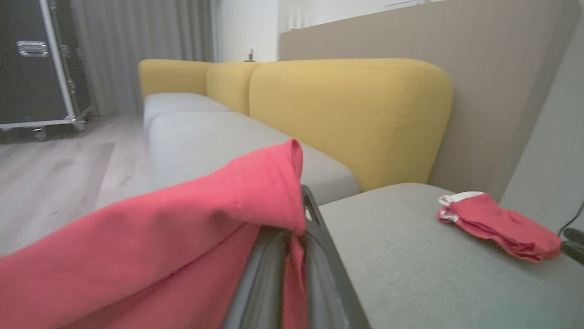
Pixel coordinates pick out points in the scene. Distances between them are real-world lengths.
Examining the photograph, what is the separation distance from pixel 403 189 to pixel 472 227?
0.692 ft

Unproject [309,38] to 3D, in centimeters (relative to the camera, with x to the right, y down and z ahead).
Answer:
(10.6, -83.4, 135.3)

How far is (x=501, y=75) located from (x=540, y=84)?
0.113 meters

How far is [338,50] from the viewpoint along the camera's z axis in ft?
3.838

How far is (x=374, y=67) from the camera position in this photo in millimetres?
697

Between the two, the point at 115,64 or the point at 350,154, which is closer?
the point at 350,154

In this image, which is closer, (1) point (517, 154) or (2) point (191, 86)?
(1) point (517, 154)

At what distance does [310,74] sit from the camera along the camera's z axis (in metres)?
0.932

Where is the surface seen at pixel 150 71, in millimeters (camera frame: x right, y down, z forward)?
(-1366, -999, 2112)

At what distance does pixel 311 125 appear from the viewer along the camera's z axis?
3.088ft

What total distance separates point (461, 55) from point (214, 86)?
6.319 feet

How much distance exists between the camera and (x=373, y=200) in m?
0.468

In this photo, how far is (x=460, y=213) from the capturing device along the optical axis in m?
0.364

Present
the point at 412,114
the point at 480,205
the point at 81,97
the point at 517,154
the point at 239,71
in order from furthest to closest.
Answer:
the point at 81,97 → the point at 239,71 → the point at 517,154 → the point at 412,114 → the point at 480,205

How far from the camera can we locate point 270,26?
166.3 cm

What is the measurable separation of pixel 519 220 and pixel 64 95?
8.621ft

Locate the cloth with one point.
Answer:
(160, 237)

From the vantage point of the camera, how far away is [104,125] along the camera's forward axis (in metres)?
2.199
